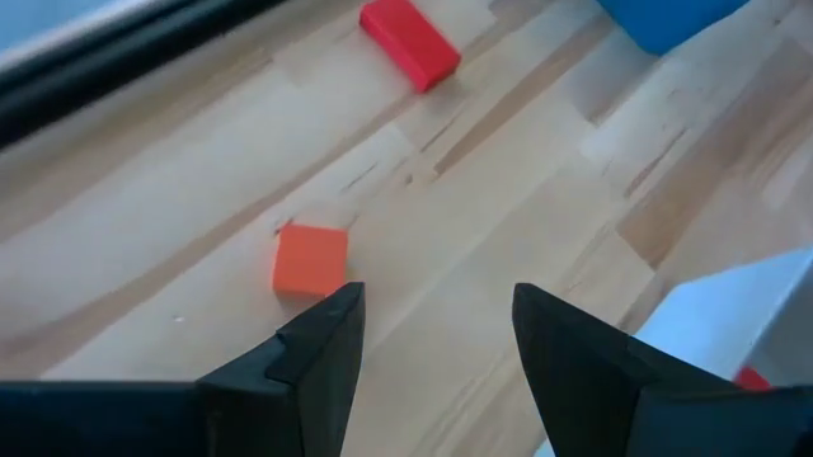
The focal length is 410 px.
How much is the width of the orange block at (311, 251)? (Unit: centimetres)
2.9 centimetres
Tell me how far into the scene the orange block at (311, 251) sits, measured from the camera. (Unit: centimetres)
18.1 centimetres
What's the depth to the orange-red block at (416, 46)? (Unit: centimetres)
24.4 centimetres
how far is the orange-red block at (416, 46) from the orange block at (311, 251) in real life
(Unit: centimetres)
14.3 centimetres
